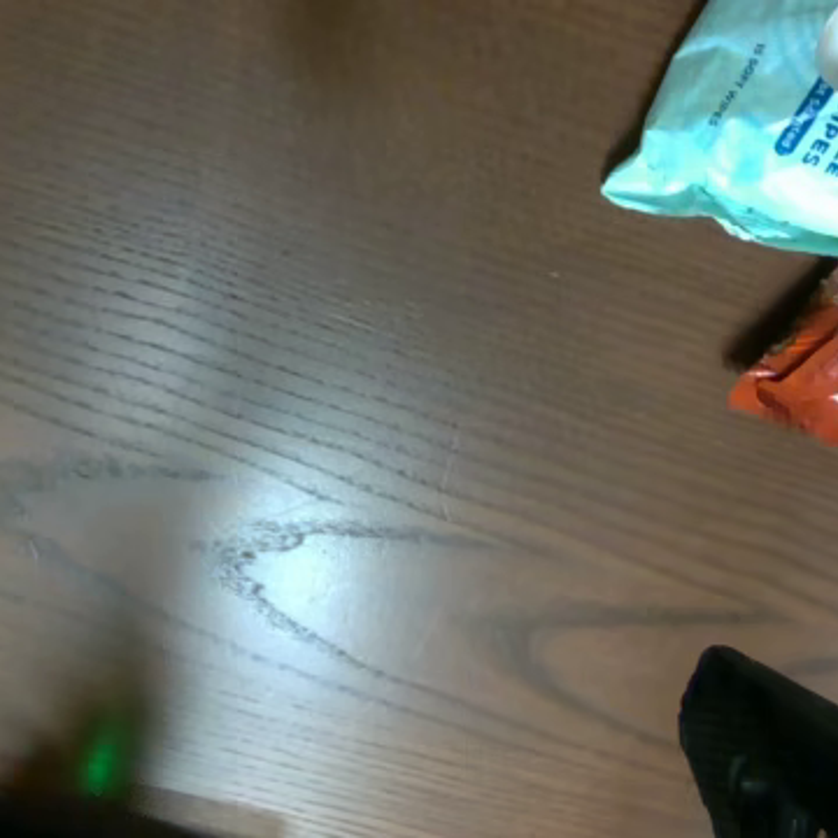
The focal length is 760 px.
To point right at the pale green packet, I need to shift 0.125 m right and 0.047 m up.
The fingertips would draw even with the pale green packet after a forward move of 0.126 m.
